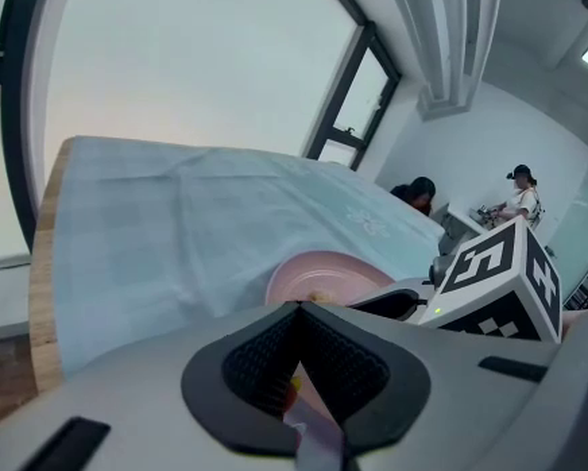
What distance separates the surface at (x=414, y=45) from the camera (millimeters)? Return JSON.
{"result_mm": 948}
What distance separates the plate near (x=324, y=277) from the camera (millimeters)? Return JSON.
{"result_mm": 300}
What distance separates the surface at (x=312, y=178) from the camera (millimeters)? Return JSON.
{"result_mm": 720}
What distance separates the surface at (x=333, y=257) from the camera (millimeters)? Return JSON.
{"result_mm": 327}
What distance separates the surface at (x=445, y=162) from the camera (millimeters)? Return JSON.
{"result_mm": 2108}
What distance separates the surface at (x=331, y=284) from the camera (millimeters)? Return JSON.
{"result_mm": 298}
